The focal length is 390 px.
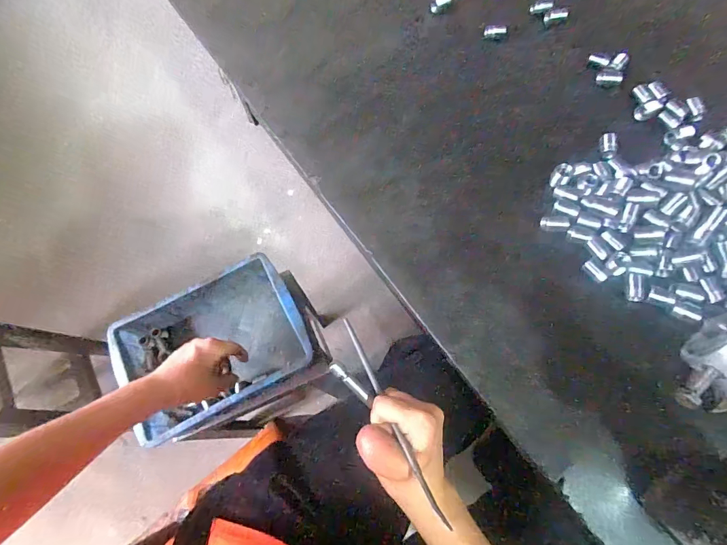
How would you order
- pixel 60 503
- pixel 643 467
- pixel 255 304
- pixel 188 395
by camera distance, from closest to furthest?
pixel 643 467, pixel 188 395, pixel 255 304, pixel 60 503

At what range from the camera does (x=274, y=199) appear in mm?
1104

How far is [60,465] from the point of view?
0.335 metres

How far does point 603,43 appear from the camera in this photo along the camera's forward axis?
18.79 inches

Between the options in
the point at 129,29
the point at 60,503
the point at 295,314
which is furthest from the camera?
the point at 129,29

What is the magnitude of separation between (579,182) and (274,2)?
48.3 centimetres

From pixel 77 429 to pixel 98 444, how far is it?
3.2cm

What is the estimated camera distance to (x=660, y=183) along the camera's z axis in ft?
1.247

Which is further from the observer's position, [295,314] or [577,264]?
[295,314]

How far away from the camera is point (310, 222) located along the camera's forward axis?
1063 millimetres

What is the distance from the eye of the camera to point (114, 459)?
34.71 inches

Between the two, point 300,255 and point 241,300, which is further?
point 300,255

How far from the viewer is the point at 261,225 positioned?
110.4cm

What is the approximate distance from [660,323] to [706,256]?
0.265 feet

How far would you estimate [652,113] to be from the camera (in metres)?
0.444

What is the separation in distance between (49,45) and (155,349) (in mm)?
1911

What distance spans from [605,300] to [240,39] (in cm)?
56.0

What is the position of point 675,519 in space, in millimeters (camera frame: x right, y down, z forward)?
(249, 197, 309)

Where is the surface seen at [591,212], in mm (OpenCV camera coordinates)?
(231, -61, 393)

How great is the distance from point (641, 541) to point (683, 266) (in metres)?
0.244

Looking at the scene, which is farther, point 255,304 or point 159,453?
point 159,453

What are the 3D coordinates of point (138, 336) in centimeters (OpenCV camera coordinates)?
(-33.1, 9.3, 56.9)

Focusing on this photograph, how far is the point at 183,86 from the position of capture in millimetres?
1270
